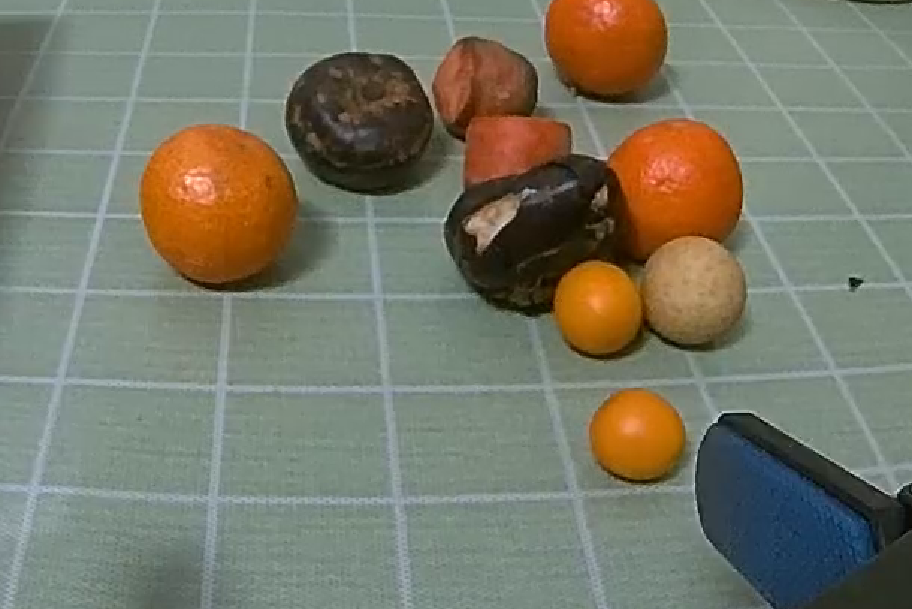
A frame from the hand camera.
If the image were rotated by four quarter turns, would the beige ball-like fruit at (x=691, y=291) sit on the left or right?
right
If the image is split into two equal columns numbered 0 and 1 from the left, which holds the tangerine at (x=217, y=205), column 1 or column 0?
column 0
Starting your eye at the cracked dark fruit at (x=531, y=235) in the image and moving it to the beige ball-like fruit at (x=691, y=291), does your gaze move left or right?
right
In a horizontally flipped copy of this photo, which side of the tangerine at (x=217, y=205) would the cracked dark fruit at (x=531, y=235) be on: left or right?
left
